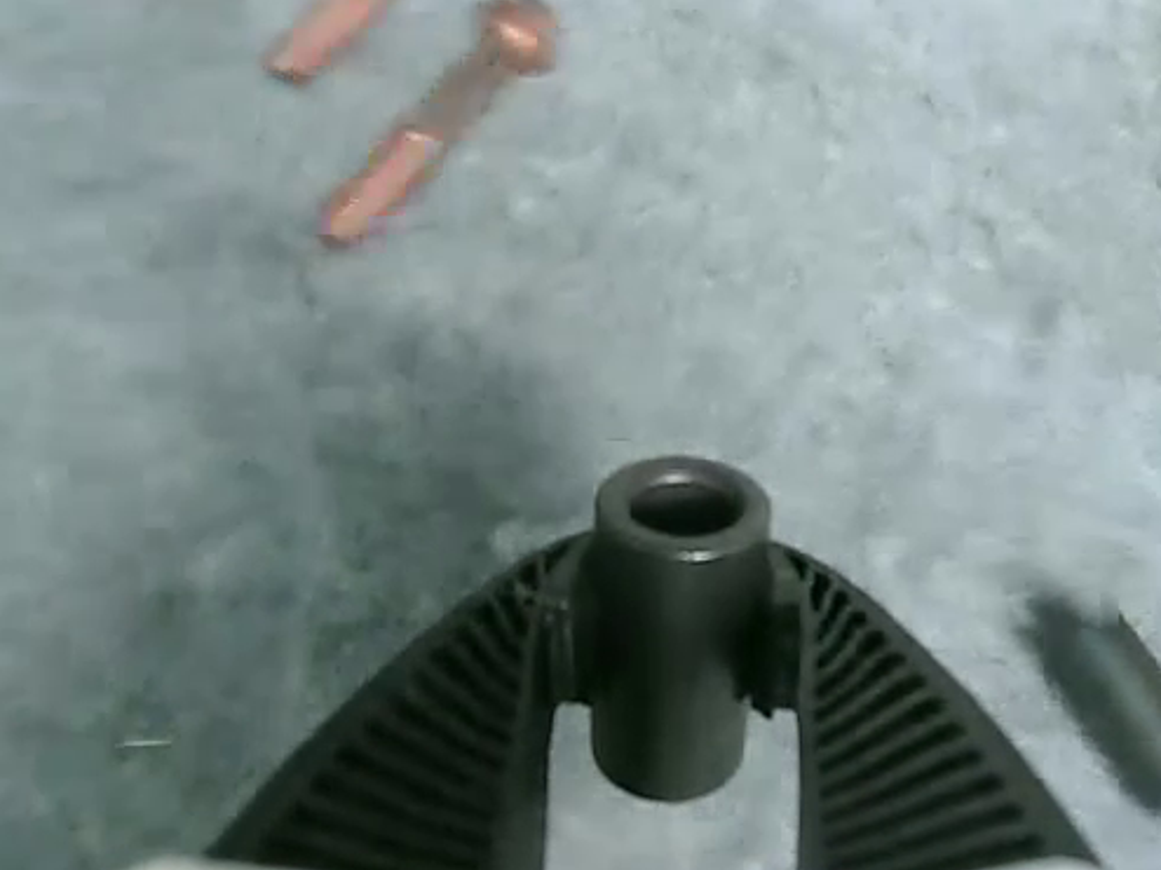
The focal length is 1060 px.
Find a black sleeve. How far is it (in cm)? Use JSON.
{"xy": [679, 575], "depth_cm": 10.6}
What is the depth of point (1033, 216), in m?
0.263
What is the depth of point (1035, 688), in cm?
20.3
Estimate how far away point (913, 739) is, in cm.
9.2
